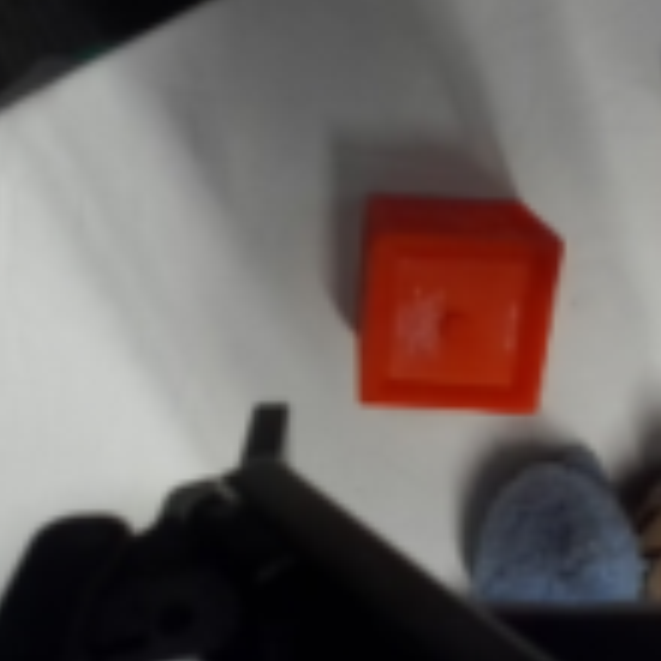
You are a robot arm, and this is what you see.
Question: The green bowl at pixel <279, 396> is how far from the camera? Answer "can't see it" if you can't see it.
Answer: can't see it

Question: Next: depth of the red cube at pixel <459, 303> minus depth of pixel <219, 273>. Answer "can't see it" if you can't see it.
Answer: about -4.9 centimetres

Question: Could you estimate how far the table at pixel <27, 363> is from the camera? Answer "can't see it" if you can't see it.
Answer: about 27.9 centimetres

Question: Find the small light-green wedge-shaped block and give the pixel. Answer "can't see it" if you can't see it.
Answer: can't see it

